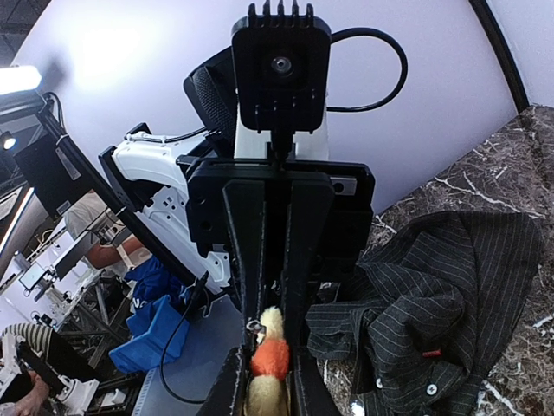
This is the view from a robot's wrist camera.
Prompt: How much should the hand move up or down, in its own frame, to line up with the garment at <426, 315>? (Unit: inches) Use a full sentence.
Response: The up/down offset of the garment at <426, 315> from the tool axis, in the gripper's frame, is 4.1 inches down.

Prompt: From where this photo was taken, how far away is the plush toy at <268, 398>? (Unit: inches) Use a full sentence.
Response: The camera sees the plush toy at <268, 398> at a depth of 2.7 inches.

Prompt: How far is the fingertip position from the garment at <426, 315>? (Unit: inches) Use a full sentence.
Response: The garment at <426, 315> is located 8.3 inches from the end effector's fingertips.

